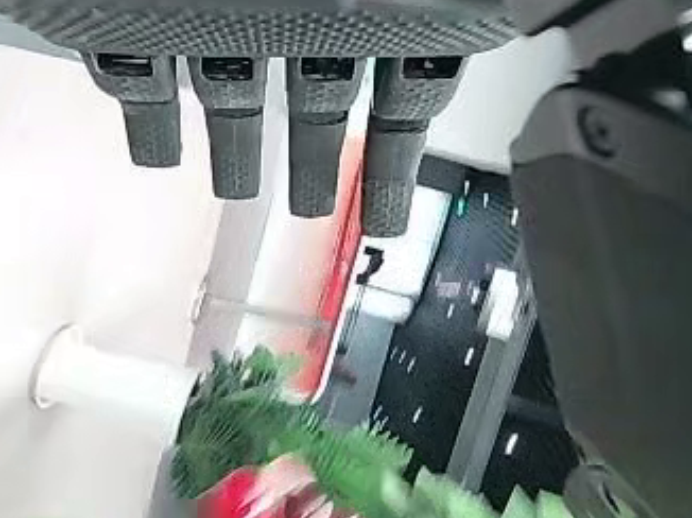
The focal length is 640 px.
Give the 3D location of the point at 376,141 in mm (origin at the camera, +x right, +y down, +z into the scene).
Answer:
(7, -27, 151)

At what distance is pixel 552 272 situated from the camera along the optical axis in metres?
0.080

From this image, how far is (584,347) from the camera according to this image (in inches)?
3.15

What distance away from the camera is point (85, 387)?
5.754ft

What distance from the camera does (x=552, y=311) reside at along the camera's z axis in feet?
0.276

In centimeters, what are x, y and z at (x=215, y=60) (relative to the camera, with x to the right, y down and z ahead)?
(-2.4, -3.6, 11.4)

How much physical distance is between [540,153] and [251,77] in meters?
0.079

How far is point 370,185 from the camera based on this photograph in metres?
0.169

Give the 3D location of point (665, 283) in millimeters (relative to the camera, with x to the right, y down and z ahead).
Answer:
(29, 2, 64)

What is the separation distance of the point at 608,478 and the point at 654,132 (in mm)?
48

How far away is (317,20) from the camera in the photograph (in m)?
0.071

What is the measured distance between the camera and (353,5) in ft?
0.214

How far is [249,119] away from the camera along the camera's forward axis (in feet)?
0.524

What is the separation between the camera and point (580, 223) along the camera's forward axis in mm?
72
